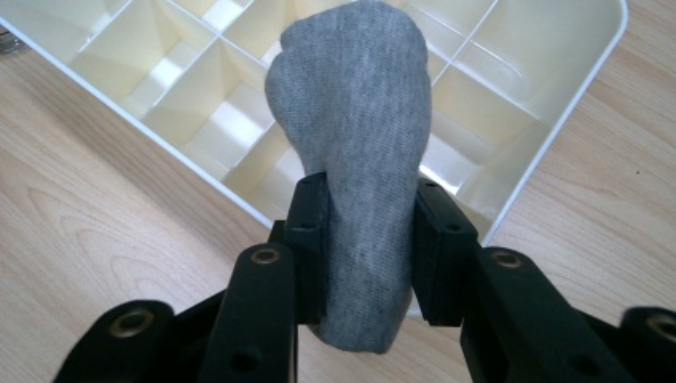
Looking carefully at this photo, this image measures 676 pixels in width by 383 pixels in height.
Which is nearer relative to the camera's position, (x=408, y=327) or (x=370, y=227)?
(x=370, y=227)

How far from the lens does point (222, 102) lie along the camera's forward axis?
0.24 m

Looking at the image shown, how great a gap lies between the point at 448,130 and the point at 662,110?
0.501 ft

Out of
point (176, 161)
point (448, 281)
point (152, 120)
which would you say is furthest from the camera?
point (176, 161)

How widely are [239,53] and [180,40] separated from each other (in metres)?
0.08

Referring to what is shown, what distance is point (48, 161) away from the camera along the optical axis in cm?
23.1

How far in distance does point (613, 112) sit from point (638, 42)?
0.204 ft

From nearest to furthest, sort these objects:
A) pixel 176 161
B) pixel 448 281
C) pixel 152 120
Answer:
pixel 448 281 < pixel 152 120 < pixel 176 161

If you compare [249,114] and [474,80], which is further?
[249,114]

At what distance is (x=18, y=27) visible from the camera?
169 millimetres

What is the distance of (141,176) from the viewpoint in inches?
9.00

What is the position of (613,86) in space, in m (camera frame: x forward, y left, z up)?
(0.245, -0.197, 0.074)

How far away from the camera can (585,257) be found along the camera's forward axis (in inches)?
8.62

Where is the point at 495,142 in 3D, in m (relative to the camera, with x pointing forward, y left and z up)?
(0.227, -0.104, 0.032)

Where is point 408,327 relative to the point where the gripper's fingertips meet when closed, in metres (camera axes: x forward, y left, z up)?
(0.096, -0.034, -0.076)

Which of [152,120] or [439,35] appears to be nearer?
[152,120]

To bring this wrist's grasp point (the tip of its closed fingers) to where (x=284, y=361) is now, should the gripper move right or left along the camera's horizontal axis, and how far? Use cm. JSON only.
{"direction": "left", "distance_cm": 1.6}

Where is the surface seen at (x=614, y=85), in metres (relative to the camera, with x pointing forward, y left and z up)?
(0.245, -0.198, 0.076)

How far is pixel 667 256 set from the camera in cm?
22.0

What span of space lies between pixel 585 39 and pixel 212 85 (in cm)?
21.8

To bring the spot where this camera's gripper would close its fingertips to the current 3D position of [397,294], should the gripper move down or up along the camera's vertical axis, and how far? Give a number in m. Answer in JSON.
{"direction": "down", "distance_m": 0.020}

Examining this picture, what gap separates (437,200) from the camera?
0.09 meters

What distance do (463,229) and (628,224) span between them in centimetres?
22.1

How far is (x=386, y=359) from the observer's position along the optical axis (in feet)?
0.67

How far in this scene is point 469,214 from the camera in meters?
0.18

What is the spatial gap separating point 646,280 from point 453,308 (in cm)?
21.9

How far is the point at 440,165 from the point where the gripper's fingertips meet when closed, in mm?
134
